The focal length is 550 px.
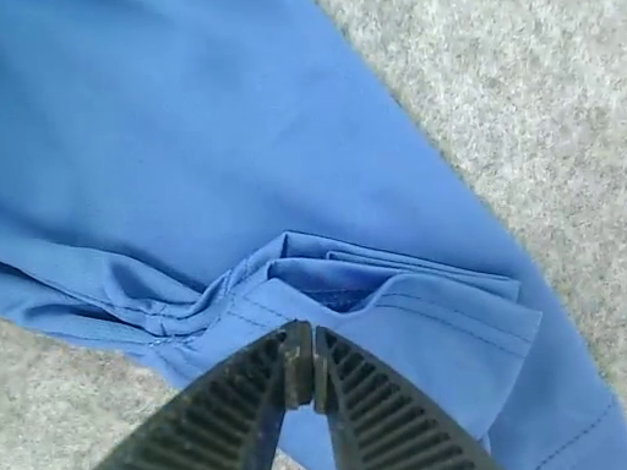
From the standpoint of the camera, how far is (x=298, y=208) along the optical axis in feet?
0.618

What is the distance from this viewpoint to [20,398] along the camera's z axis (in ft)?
0.674

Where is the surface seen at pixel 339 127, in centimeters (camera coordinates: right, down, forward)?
(0.9, -3.8, 19.5)

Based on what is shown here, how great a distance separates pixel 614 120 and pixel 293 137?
119mm

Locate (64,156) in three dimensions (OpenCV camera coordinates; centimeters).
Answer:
(-8.3, -2.6, 18.9)

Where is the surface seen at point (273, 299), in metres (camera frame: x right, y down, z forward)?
(-0.013, 0.020, 0.176)

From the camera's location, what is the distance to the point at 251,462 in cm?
9.2

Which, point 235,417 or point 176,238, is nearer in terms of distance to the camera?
point 235,417

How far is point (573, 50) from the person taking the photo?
0.646 ft

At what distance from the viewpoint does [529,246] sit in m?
0.212

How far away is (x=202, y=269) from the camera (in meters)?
0.188

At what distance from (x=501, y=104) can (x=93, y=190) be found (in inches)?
5.66

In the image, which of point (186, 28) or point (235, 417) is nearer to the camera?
point (235, 417)

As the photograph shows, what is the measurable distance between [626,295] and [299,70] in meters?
0.156

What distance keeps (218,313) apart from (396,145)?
0.085 metres

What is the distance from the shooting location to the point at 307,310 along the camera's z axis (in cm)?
17.6

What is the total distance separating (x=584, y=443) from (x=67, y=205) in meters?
0.207

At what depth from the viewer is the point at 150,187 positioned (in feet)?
0.605

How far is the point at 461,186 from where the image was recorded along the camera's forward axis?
20.0 centimetres

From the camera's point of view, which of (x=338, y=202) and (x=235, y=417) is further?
(x=338, y=202)

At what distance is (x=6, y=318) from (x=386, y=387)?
0.147m
